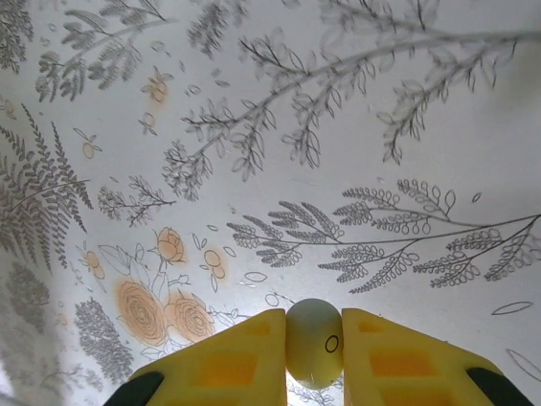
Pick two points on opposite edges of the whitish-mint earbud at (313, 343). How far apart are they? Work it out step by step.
True span ≈ 2.0 cm
Endpoints: (313, 299), (315, 389)
Apparent span = √((315 − 313)² + (389 − 299)²) = 90 px
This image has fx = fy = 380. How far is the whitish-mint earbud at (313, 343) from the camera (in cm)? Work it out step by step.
Depth = focal length × true span ÷ apparent span = 380 × 2.0 ÷ 90 = 8.4 cm
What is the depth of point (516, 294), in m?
0.102
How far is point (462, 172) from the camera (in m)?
0.100
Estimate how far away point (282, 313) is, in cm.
8.8
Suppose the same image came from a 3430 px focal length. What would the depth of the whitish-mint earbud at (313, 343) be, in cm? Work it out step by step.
Depth = focal length × true span ÷ apparent span = 3430 × 2.0 ÷ 90 = 76.2 cm
